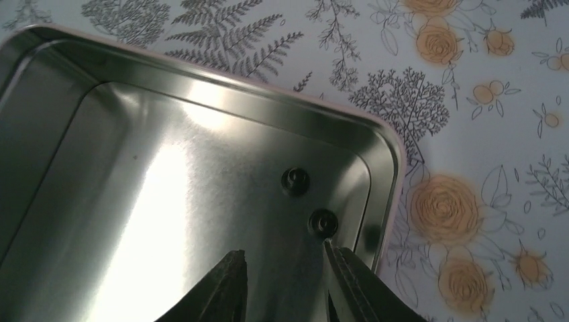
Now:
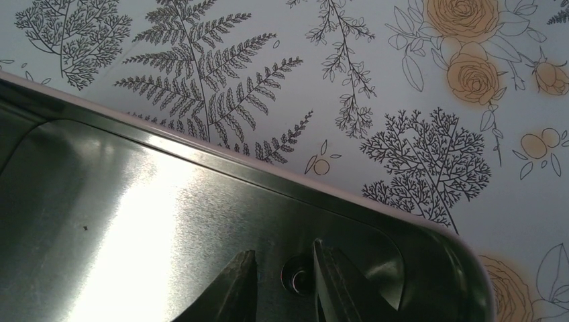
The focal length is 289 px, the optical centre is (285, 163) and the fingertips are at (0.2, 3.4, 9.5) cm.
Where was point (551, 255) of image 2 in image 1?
[493, 174]
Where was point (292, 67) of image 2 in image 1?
[295, 39]
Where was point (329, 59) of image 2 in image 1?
[324, 32]
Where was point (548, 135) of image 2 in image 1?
[495, 86]
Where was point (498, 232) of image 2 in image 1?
[453, 158]
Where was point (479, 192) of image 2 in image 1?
[440, 129]
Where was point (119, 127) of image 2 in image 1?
[157, 81]
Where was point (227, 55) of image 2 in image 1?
[245, 31]
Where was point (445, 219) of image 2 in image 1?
[414, 149]
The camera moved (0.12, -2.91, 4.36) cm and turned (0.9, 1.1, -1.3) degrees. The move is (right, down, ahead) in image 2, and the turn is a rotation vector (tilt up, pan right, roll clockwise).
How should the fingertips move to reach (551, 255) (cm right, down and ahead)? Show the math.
Match in image 1: (493, 174)
Lens distortion: small
Corrected for the turn = (493, 174) rotated by (-0.9, -1.1, 1.3) degrees = (485, 183)
Shift in y = 183 - 255 = -72 px
Pixels from centre = 183 - 163 = 20 px
Depth = (focal length × move down - pixels from centre × move ahead) / shift = (289 × (-2.91) - 20 × 4.36) / (-72) = (-840.99 - 87.2) / (-72) = -928.19 / (-72) = 12.9 cm
Right of the camera ≈ 12.0 cm
Down from the camera ≈ 4.2 cm
From the fingertips = (right, down, depth) - fingertips = (12.0, 4.2, 12.9) - (0.2, 3.4, 9.5) = (11.8, 0.8, 3.4) cm
Between the fingers? no
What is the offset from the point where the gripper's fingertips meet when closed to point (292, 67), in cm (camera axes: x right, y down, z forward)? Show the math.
Match in image 1: (295, 39)
Lens distortion: small
Corrected for the turn = (295, 39) rotated by (-0.9, -1.1, 1.3) degrees = (292, 45)
Shift in y = 45 - 67 = -22 px
Pixels from centre = 45 - 163 = -118 px
Depth = (focal length × move down - pixels from centre × move ahead) / shift = (289 × (-2.91) - (-118) × 4.36) / (-22) = (-840.99 - (-514.48)) / (-22) = -326.51 / (-22) = 14.8 cm
Right of the camera = (x - centre x) × depth / focal length = (292 - 285) × 14.8 / 289 = 0.4 cm
Down from the camera = (y - centre y) × depth / focal length = (67 - 163) × 14.8 / 289 = -4.9 cm
From the fingertips = (right, down, depth) - fingertips = (0.4, -4.9, 14.8) - (0.2, 3.4, 9.5) = (0.2, -8.3, 5.3) cm
Between the fingers? no
